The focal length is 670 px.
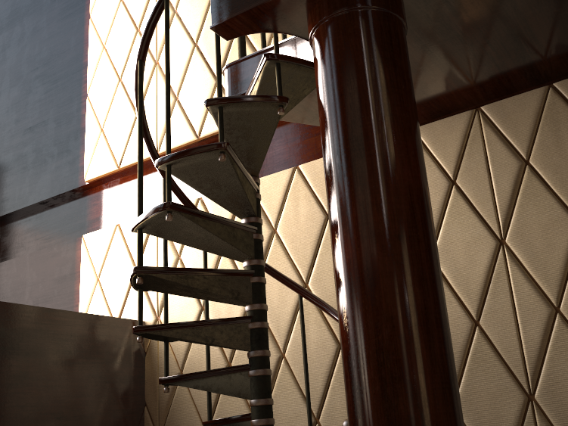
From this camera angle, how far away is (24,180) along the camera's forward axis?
450 centimetres

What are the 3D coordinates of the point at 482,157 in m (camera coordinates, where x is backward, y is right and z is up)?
(-2.71, 0.81, 0.23)

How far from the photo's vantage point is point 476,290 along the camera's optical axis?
2.58 m

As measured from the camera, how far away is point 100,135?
4.14 m

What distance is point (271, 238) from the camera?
3.22 metres

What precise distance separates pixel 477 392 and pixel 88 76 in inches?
123

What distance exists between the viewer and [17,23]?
5037 millimetres

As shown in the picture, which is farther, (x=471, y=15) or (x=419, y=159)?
(x=471, y=15)

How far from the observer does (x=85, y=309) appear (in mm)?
3826

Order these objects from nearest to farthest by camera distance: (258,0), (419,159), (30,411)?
(419,159)
(258,0)
(30,411)

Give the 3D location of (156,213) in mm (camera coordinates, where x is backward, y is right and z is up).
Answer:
(-2262, -423, -2)

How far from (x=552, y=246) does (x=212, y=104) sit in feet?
4.43

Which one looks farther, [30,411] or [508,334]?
[30,411]

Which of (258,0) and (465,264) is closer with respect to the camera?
(258,0)

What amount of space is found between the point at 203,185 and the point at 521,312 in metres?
1.26

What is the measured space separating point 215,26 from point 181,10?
1.88 m

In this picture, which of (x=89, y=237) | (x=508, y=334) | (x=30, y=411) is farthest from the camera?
(x=89, y=237)

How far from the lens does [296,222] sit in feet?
10.3

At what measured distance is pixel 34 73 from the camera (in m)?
4.75

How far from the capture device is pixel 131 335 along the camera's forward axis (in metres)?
3.45

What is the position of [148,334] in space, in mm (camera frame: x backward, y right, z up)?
(-2485, -493, -442)

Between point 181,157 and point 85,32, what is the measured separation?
8.80ft

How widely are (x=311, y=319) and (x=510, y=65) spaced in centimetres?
136
